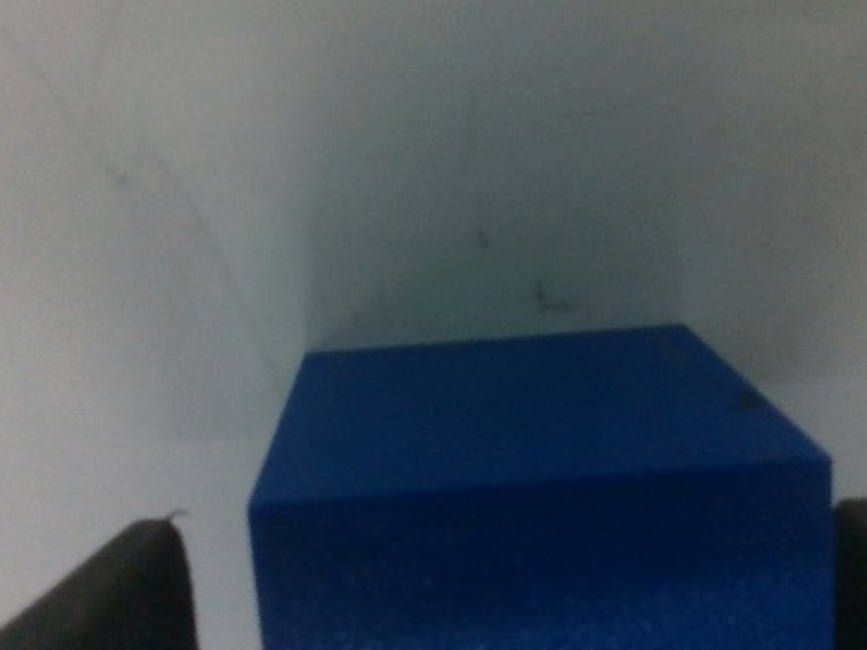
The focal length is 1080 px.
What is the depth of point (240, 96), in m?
0.128
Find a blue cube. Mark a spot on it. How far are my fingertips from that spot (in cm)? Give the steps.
Where the fingertips would meet: at (508, 595), depth ≈ 11.9 cm
Blue cube: at (545, 524), depth ≈ 9.6 cm
Ahead = object depth − fingertip depth = 9.6 − 11.9 = -2.3 cm
Right of the fingertips ≈ 0.3 cm
Down from the fingertips ≈ -1.2 cm
Distance = √(ahead² + right² + down²) = √((-2.3)² + 0.3² + (-1.2)²) = 2.6 cm
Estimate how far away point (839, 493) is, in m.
0.145
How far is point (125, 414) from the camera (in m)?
0.136
